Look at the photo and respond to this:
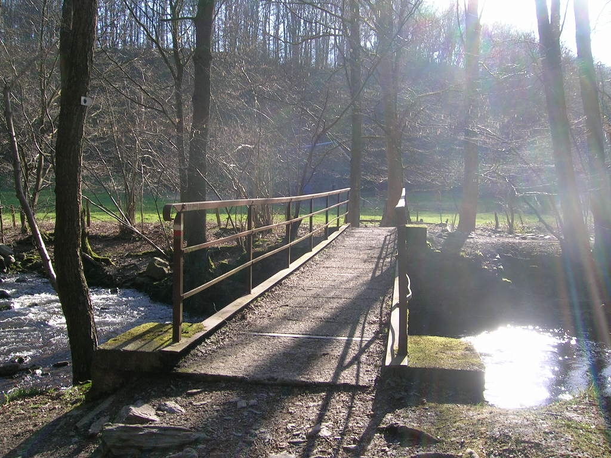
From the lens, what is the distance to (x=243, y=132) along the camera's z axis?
1559 centimetres

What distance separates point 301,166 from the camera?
18156 mm

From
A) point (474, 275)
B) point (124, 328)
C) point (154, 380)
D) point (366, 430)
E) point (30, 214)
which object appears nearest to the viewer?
point (366, 430)

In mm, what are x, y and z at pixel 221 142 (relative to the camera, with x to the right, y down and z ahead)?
(-2205, -2252, 14852)

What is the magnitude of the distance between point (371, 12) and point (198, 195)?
9.25 meters

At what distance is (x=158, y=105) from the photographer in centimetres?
1552

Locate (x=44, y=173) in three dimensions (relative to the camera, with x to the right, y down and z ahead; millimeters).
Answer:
(-8312, -1776, 18109)

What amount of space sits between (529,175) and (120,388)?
1639 cm

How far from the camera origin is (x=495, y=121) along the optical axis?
19.1 m

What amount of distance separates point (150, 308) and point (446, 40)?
14307mm

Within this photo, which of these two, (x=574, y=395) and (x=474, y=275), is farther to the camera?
(x=474, y=275)

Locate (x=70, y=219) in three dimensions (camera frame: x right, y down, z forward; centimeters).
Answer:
(-266, -11, 643)

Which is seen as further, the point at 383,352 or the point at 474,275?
the point at 474,275

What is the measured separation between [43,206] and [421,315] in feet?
35.3

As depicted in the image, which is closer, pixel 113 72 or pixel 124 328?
pixel 124 328

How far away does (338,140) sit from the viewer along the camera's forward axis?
64.0ft

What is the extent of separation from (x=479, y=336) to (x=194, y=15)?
9.57 metres

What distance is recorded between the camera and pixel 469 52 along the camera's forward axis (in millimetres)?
16875

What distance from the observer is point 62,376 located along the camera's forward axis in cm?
799

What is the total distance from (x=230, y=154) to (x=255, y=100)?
5.14 feet

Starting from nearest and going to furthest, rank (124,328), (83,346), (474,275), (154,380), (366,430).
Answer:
(366,430)
(154,380)
(83,346)
(124,328)
(474,275)

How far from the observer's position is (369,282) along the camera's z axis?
7.64 meters

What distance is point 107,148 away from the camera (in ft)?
59.1
